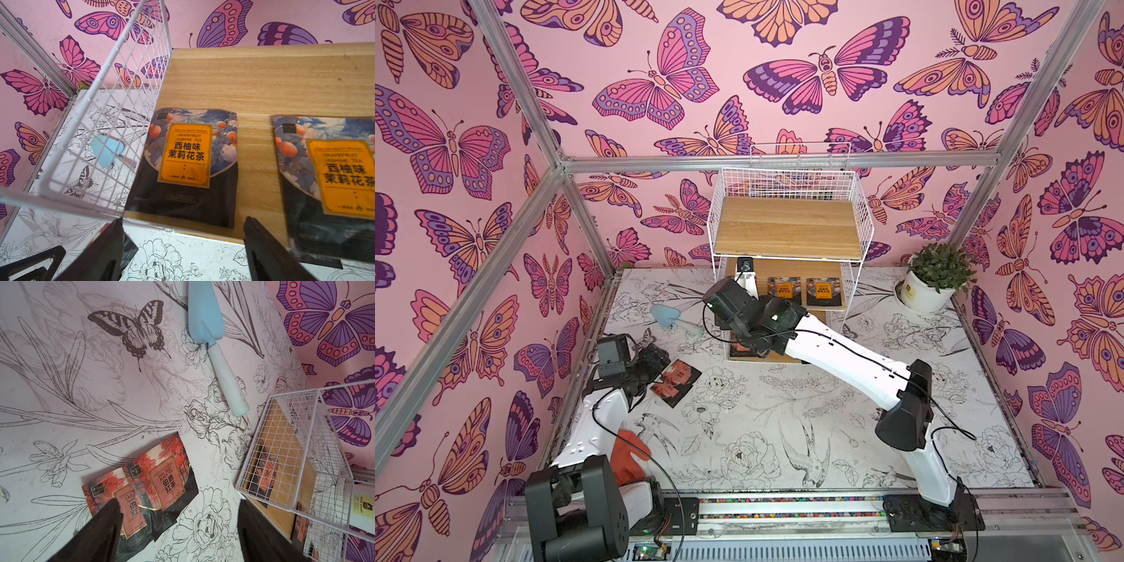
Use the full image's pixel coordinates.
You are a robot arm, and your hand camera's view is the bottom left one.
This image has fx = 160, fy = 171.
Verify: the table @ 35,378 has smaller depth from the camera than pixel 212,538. Yes
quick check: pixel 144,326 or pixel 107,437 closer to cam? Pixel 107,437
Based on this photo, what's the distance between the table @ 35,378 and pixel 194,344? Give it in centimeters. 17.8 cm
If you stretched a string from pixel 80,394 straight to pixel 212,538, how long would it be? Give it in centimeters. 24.6 cm
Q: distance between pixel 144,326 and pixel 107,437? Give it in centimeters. 12.2 cm
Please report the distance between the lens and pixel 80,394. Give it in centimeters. 13.9 cm
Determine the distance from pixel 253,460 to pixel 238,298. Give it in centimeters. 26.8 cm
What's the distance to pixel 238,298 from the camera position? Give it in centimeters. 28.0 cm
